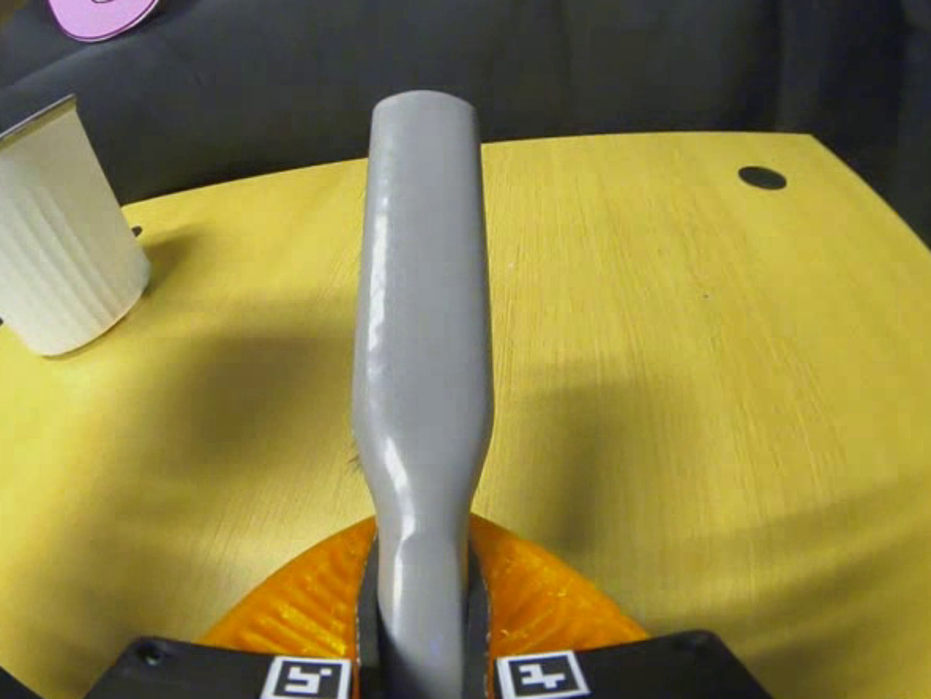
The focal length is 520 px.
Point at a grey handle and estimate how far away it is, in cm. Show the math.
Position in the image: (422, 412)
Opposite edges: (352, 409), (491, 409)
Size in the image = 491 − 352 = 139 px
Actual size ≈ 2.9 cm
Depth = focal length × actual size ÷ size in the image = 520 × 2.9 ÷ 139 = 10.8 cm
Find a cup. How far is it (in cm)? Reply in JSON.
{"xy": [21, 215], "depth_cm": 31.2}
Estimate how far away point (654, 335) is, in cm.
27.9
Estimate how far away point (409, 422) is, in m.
0.104
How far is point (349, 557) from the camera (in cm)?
11.0
